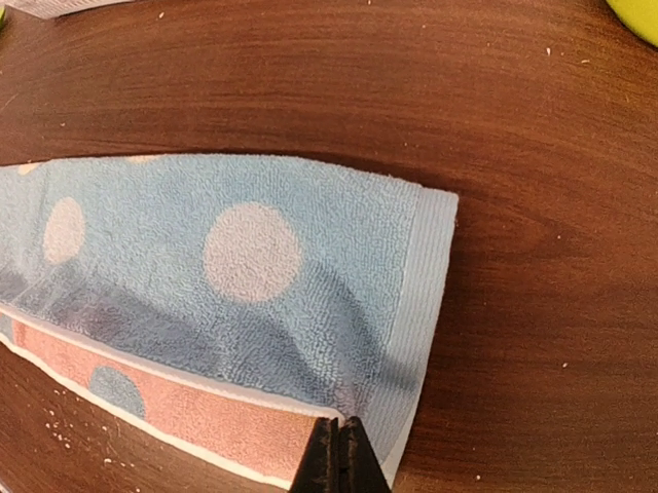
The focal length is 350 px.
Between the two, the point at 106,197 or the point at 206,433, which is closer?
the point at 206,433

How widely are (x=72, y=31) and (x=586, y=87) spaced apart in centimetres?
43.0

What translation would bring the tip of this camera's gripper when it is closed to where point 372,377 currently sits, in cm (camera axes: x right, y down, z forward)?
(1.2, -0.6, 2.8)

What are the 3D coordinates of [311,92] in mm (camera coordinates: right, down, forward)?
(-12, -76, 164)

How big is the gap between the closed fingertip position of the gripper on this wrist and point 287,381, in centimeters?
3.6

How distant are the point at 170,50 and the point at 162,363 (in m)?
0.194

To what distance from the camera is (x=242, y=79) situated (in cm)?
17.4

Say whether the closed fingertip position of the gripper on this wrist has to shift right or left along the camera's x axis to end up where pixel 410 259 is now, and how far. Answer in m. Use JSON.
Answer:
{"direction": "right", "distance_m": 0.026}

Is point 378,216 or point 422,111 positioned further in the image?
point 422,111

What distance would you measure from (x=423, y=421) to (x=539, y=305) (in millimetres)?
68

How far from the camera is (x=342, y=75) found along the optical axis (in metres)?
0.163

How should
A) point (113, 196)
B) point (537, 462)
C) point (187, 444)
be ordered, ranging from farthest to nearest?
point (113, 196) > point (187, 444) > point (537, 462)

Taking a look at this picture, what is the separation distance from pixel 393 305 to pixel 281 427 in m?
0.066

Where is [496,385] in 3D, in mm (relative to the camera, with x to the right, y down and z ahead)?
(66, 58, 124)

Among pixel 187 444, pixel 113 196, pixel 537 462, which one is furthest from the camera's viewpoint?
pixel 113 196

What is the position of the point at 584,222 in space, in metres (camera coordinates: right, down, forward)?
(0.113, -0.010, 0.129)

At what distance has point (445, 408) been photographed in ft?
0.414

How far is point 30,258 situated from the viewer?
0.548 feet

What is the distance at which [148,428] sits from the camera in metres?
0.139

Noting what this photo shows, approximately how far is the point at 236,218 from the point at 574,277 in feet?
0.483

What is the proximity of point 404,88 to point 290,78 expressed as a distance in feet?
0.195

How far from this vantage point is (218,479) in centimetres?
13.4

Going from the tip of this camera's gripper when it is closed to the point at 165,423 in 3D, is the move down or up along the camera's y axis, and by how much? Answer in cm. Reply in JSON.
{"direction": "down", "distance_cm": 3.0}

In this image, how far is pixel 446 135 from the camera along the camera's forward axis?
0.485 ft

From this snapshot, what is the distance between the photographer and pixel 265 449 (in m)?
0.125

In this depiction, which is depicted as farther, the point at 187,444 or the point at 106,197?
the point at 106,197

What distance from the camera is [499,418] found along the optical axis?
4.76 inches
